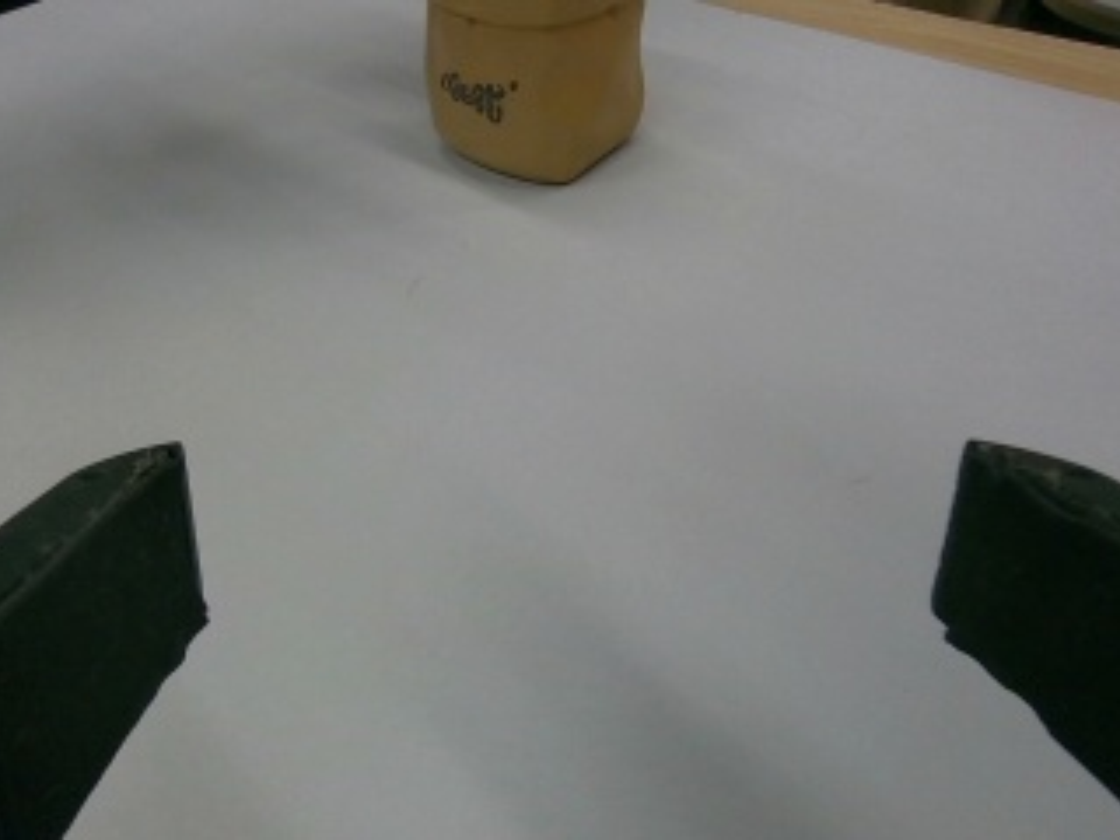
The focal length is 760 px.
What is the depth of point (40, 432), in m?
0.23
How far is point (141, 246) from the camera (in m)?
0.29
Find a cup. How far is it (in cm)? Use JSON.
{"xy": [537, 89], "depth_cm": 25.8}
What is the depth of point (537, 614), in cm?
16.8
